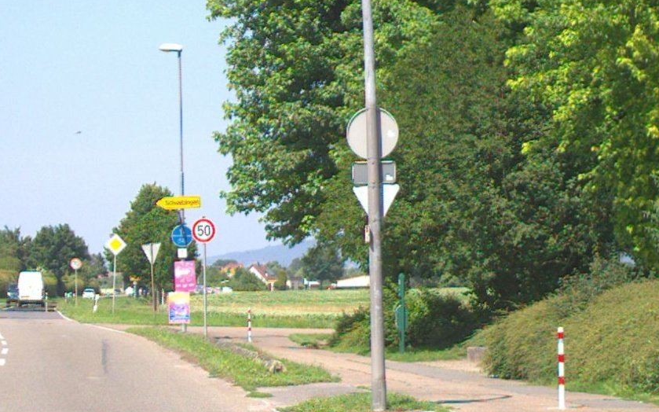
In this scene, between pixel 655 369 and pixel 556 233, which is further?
pixel 556 233

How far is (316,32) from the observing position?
67.9 m

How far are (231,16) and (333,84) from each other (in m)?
4.60

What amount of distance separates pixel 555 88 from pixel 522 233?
4.15 m

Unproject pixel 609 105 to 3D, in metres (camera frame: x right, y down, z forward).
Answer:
(5.66, -2.01, 54.90)

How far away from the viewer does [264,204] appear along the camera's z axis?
70147 millimetres

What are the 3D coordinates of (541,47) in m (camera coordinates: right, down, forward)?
(4.28, -3.18, 54.71)

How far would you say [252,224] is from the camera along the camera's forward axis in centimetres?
6424

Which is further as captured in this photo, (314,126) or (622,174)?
(314,126)

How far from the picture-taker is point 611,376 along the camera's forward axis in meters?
36.7

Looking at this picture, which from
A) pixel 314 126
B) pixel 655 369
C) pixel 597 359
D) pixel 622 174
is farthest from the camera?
pixel 314 126

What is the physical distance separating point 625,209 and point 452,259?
154 inches

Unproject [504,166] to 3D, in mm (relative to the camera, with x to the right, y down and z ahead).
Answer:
(3727, -830, 57538)

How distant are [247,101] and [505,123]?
1428 centimetres

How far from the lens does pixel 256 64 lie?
70.5 meters

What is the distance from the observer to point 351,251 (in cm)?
6063

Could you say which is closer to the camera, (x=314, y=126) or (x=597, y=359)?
(x=597, y=359)

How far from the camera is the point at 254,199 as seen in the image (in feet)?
229

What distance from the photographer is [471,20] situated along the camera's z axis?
59349 mm

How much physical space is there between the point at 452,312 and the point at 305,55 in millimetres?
8181

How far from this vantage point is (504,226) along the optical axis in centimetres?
5765

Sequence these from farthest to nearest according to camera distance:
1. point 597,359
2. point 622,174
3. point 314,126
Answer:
point 314,126
point 622,174
point 597,359

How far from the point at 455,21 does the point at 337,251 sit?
471 inches
